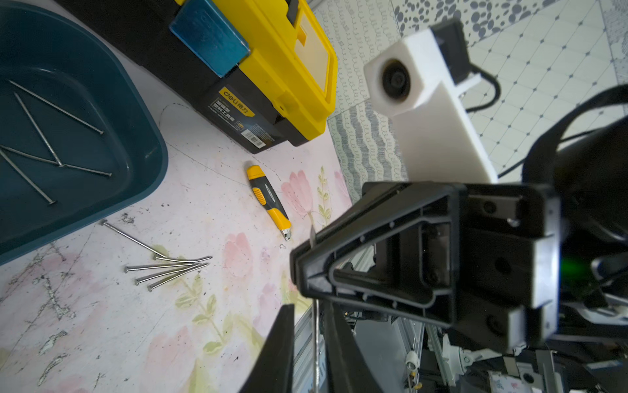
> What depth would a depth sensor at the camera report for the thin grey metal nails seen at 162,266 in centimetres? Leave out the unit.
26
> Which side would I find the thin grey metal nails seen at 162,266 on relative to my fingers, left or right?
left
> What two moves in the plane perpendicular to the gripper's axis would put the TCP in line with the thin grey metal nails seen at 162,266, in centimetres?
left: 18 and down: 11
